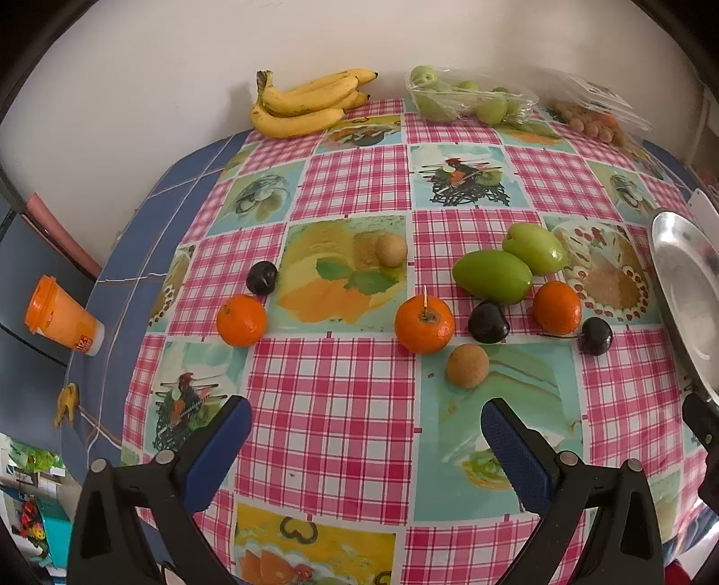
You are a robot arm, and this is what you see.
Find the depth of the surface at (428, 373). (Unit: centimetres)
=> approximately 17.1 cm
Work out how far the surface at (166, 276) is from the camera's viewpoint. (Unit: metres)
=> approximately 0.277 m
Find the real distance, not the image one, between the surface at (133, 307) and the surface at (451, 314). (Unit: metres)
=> approximately 0.373 m
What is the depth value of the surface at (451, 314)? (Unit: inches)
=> approximately 6.4 in
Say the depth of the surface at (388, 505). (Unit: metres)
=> approximately 0.137 m
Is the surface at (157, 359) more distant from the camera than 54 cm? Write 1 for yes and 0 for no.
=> 0
